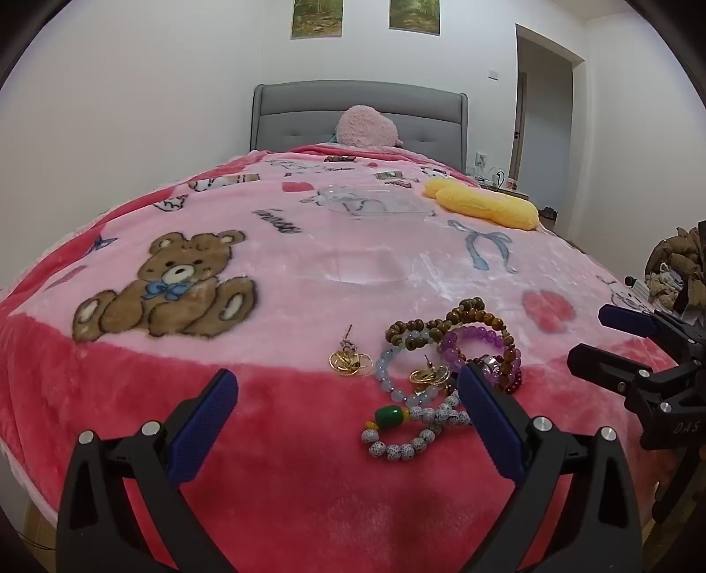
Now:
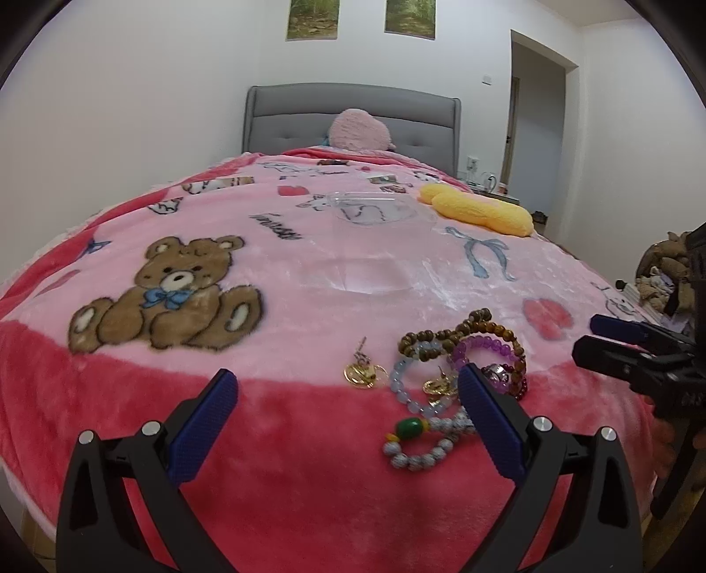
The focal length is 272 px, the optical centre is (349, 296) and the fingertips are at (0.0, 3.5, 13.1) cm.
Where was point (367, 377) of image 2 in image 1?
[352, 364]
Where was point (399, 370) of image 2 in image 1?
[385, 359]
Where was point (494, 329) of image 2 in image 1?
[484, 317]
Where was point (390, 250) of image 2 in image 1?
[388, 243]
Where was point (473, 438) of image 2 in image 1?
[457, 430]
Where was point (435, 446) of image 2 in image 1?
[416, 436]
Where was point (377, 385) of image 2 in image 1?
[362, 373]
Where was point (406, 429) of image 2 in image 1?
[385, 416]
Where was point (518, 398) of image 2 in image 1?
[511, 391]
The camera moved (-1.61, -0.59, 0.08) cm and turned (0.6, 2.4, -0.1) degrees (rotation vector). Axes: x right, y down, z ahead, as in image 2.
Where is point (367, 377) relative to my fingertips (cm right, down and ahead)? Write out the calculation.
Same point in image 1: (352, 364)
Lens distortion: small
Without the rotation = (352, 364) rotated by (-0.6, -2.4, 0.1) degrees = (340, 367)
Disparity in x = 340 - 367 = -27 px
Pixels from centre = 340 - 349 = -9 px
Depth = (focal length * move right - pixels from centre * move ahead) / disparity = (272 * (-1.61) - (-9) * 0.08) / (-27) = (-437.92 - (-0.72)) / (-27) = -437.2 / (-27) = 16.2 cm
Right of the camera ~ 1.1 cm
Down from the camera ~ 5.0 cm
From the fingertips = (right, down, depth) - fingertips = (1.1, 5.0, 16.2) - (0.0, 3.5, 13.1) = (1.1, 1.5, 3.1) cm
Would closing now pinch that exact spot? no
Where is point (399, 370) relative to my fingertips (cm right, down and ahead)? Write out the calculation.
Same point in image 1: (385, 359)
Lens distortion: small
Without the rotation = (385, 359) rotated by (-0.6, -2.4, 0.1) degrees = (373, 362)
Disparity in x = 373 - 399 = -26 px
Pixels from centre = 373 - 349 = 24 px
Depth = (focal length * move right - pixels from centre * move ahead) / disparity = (272 * (-1.61) - 24 * 0.08) / (-26) = (-437.92 - 1.92) / (-26) = -439.84 / (-26) = 16.9 cm
Right of the camera ~ 3.2 cm
Down from the camera ~ 4.8 cm
From the fingertips = (right, down, depth) - fingertips = (3.2, 4.8, 16.9) - (0.0, 3.5, 13.1) = (3.2, 1.3, 3.8) cm
Would closing now pinch that exact spot? no
